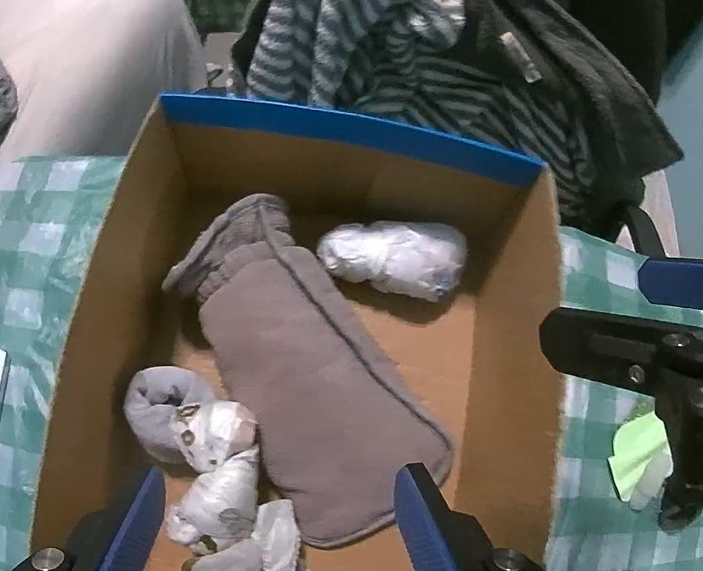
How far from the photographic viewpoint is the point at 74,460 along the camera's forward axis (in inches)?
6.88

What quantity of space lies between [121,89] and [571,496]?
3.147 ft

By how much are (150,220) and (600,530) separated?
15.25 inches

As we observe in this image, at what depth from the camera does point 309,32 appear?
0.38 m

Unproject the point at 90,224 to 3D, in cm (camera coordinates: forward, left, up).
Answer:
(30.3, 19.6, 5.3)

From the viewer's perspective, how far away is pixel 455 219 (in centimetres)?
29.9

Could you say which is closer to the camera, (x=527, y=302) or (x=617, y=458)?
(x=527, y=302)

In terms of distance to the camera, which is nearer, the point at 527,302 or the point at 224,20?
the point at 527,302

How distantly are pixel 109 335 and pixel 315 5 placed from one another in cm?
33.7

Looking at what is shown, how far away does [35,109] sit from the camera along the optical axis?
2.058 feet

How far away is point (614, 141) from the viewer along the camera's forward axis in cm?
42.9

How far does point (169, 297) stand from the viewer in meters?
0.29

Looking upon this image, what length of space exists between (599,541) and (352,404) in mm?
236

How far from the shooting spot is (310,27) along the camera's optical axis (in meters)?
0.38

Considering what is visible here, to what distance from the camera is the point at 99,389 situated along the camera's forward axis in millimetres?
202

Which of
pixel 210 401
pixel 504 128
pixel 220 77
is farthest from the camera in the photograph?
pixel 220 77

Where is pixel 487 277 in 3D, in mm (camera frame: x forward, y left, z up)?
(304, -94, 7)

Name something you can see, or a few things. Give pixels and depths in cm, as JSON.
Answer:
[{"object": "cardboard box", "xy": [353, 147], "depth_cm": 25.1}, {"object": "grey mitt", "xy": [313, 387], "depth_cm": 23.8}]
